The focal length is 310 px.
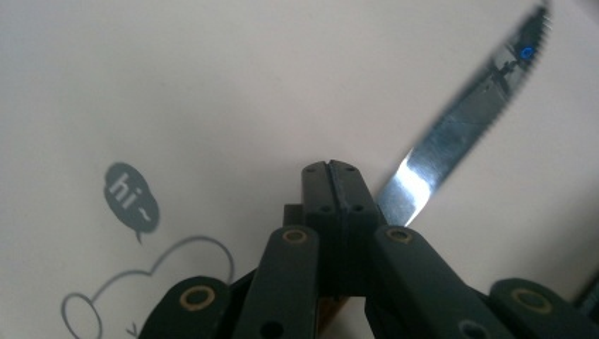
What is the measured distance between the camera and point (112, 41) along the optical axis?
129 millimetres

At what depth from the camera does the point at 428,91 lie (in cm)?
11.0

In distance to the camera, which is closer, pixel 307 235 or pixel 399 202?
pixel 307 235

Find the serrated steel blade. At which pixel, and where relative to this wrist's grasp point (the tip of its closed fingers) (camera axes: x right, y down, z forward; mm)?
(466, 120), offset (51, -26, -4)

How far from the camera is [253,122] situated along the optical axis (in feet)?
0.39

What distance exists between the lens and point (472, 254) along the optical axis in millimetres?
104

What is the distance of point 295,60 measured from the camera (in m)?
0.12

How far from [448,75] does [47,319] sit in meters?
0.18

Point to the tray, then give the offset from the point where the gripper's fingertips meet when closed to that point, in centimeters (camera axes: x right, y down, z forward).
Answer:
(175, 85), offset (-5.8, -4.2, 1.1)

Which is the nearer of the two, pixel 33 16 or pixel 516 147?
pixel 516 147

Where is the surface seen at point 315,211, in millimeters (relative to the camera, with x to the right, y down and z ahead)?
(4, 10, 77)

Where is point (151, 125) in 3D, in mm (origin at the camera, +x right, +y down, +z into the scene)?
(-59, -18, 124)

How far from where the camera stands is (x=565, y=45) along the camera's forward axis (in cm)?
10.5

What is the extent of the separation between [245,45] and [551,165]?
0.12 metres

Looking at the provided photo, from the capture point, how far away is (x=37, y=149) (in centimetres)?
13.0

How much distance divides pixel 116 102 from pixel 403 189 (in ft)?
0.39

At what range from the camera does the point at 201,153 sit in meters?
0.12

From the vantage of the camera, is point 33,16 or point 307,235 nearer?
point 307,235
